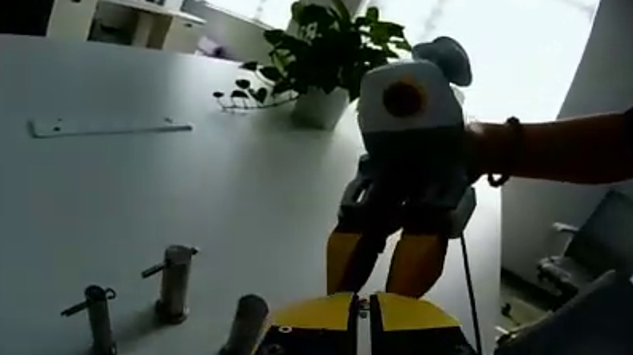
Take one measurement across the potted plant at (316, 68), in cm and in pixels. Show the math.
True size ≈ 27.0 cm
Edges: (278, 30), (349, 101)
Apparent size = sqrt((349 - 278)^2 + (101 - 30)^2) = 100 px
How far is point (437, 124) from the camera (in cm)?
22.4
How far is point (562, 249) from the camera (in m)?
2.129
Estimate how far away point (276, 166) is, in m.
0.568
